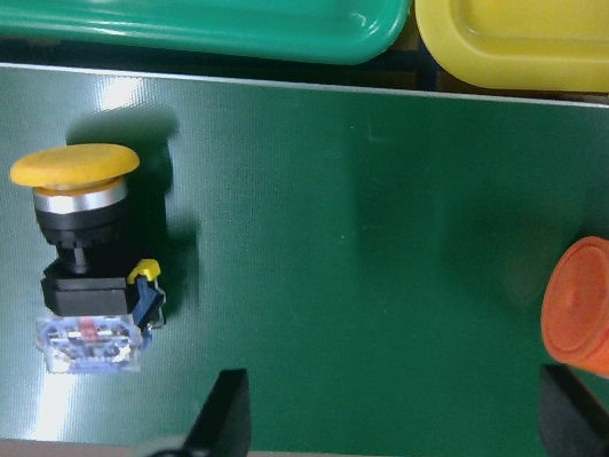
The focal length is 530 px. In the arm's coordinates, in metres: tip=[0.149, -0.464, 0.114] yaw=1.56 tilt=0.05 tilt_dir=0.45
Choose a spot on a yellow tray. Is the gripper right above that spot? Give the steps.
Yellow tray: at (567, 4)
Going straight down, the gripper lands at: (379, 320)
Gap right in the image ≈ 0.095 m
Gap up in the image ≈ 0.128 m
Image right, in the arm's axes = (cos(yaw), sin(yaw)) = (cos(1.56), sin(1.56)) = (0.011, 1.000)
Image up, in the arm's axes = (-sin(yaw), cos(yaw)) = (-1.000, 0.011)
Move = gap right * image right + gap up * image up = 0.095 * (0.011, 1.000) + 0.128 * (-1.000, 0.011) = (-0.127, 0.096) m
New position = tip + move = (0.149, -0.464) + (-0.127, 0.096) = (0.022, -0.368) m
Distance to move = sqrt((-0.127)^2 + 0.096^2) = 0.159 m
Lined up (within 0.02 m)? 0.159 >= 0.02, so no
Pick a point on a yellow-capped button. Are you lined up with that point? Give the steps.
Yellow-capped button: at (76, 166)
Going straight down, the gripper lands at: (379, 320)
Gap right in the image ≈ -0.096 m
Gap up in the image ≈ 0.066 m
Image right, in the arm's axes = (cos(yaw), sin(yaw)) = (cos(1.56), sin(1.56)) = (0.011, 1.000)
Image up, in the arm's axes = (-sin(yaw), cos(yaw)) = (-1.000, 0.011)
Move = gap right * image right + gap up * image up = -0.096 * (0.011, 1.000) + 0.066 * (-1.000, 0.011) = (-0.067, -0.095) m
New position = tip + move = (0.149, -0.464) + (-0.067, -0.095) = (0.082, -0.559) m
Distance to move = sqrt((-0.067)^2 + (-0.095)^2) = 0.116 m
Lined up (within 0.02 m)? 0.116 >= 0.02, so no
